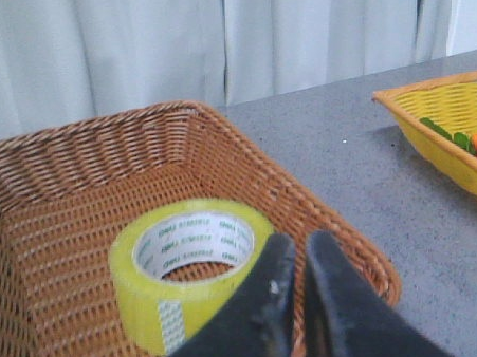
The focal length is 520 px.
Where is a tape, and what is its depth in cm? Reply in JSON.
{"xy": [162, 311], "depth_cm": 30.8}
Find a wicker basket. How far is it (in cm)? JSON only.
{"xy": [49, 196], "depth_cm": 47.8}
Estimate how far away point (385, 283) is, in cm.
32.6
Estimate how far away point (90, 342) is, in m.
0.347
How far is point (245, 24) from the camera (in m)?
0.645
